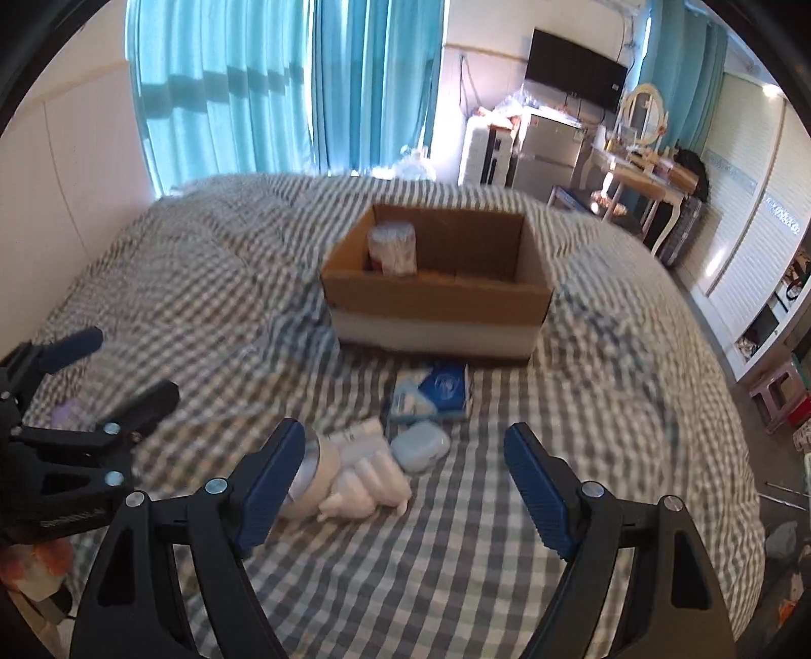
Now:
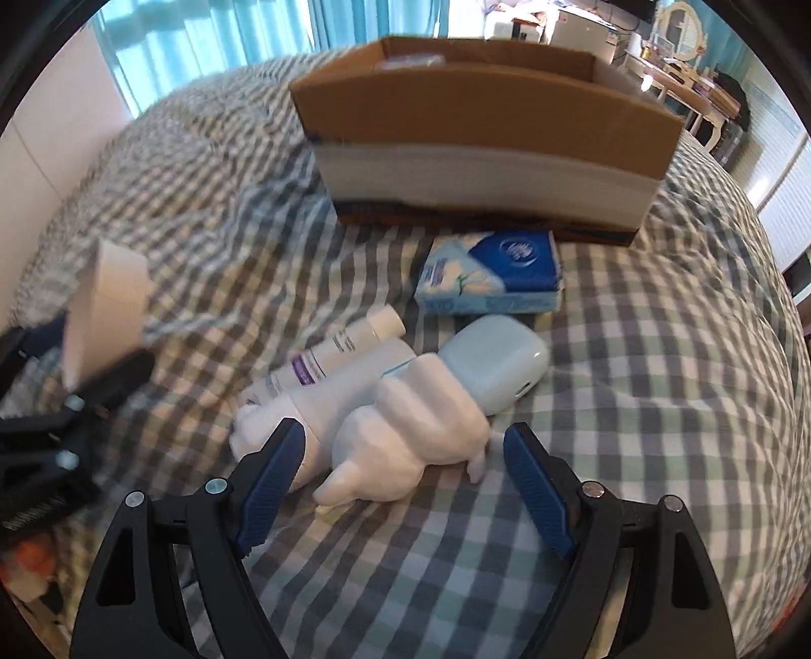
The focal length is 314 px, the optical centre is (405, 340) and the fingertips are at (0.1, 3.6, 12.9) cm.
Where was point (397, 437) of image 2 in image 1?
[361, 485]
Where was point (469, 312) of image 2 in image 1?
[414, 420]
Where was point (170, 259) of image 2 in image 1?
[228, 362]
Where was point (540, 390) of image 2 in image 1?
[449, 458]
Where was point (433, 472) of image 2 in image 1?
[379, 508]
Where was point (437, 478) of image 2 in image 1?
[388, 509]
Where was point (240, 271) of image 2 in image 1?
[278, 379]
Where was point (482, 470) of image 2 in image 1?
[405, 510]
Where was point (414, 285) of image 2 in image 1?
[387, 401]
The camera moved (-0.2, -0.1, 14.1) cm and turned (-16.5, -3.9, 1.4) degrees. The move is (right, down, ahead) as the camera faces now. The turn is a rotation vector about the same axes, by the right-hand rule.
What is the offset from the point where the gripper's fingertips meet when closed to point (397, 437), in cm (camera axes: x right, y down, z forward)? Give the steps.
In image 1: (361, 485)
Lens distortion: too large to triangulate
Depth ~ 10.3 cm
Right of the camera = (x - centre x) * depth / focal length = (397 - 405) * 10.3 / 314 = -0.3 cm
Down from the camera = (y - centre y) * depth / focal length = (437 - 340) * 10.3 / 314 = 3.2 cm
From the fingertips = (right, down, depth) - fingertips = (-0.3, 3.2, 10.3) - (0.1, 3.6, 12.9) = (-0.4, -0.4, -2.6) cm
Would the fingertips close on that exact spot? yes
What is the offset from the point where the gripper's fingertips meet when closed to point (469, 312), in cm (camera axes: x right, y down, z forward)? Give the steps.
In image 1: (414, 420)
Lens distortion: small
Without the rotation = (414, 420) rotated by (16.5, 3.9, -1.4) degrees = (436, 328)
Shift in x = 436 - 469 = -33 px
Pixels from centre = 436 - 405 = 31 px
Depth = (focal length * move right - pixels from centre * move ahead) / shift = (314 * (-0.2) - 31 * 14.1) / (-33) = (-62.8 - 437.1) / (-33) = -499.9 / (-33) = 15.1 cm
Right of the camera = (x - centre x) * depth / focal length = (469 - 405) * 15.1 / 314 = 3.1 cm
Down from the camera = (y - centre y) * depth / focal length = (312 - 340) * 15.1 / 314 = -1.3 cm
From the fingertips = (right, down, depth) - fingertips = (3.1, -1.3, 15.1) - (0.1, 3.6, 12.9) = (3.0, -4.9, 2.2) cm
Would the fingertips close on that exact spot? no
